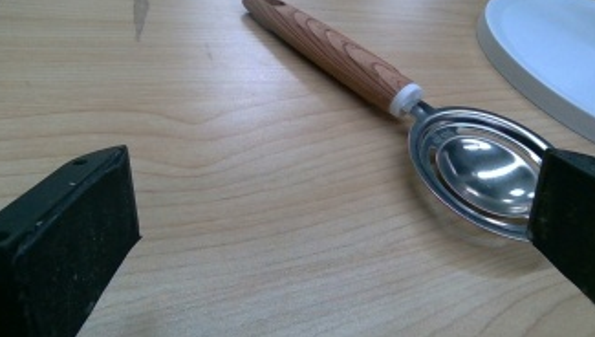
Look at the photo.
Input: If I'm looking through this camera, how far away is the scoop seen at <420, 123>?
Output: approx. 0.170 m
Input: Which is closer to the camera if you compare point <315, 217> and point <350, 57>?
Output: point <315, 217>
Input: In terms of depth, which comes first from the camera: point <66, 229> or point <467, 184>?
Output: point <66, 229>
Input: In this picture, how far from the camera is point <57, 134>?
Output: approx. 0.150 m
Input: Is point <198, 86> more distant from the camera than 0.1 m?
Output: yes
